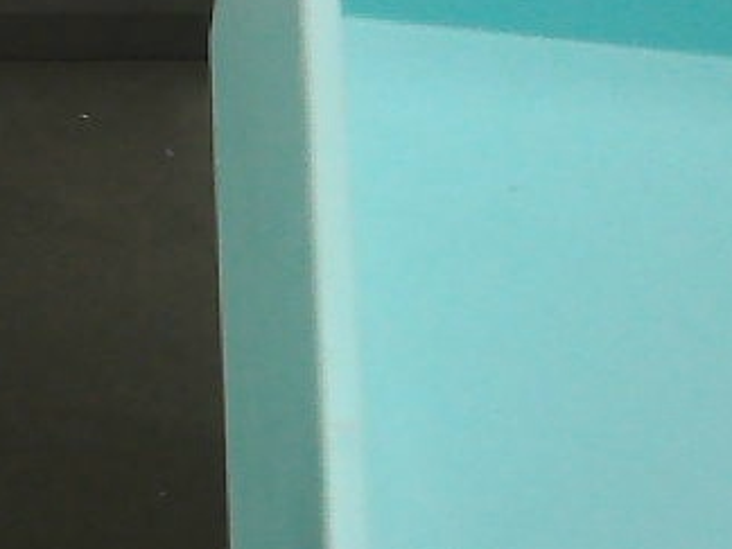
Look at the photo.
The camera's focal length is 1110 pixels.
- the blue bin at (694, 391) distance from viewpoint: 0.237 meters
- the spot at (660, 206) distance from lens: 0.247 meters
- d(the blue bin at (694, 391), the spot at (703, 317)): 0.017 meters
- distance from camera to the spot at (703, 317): 0.242 meters
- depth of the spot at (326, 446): 0.110 meters
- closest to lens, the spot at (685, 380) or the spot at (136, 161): the spot at (685, 380)
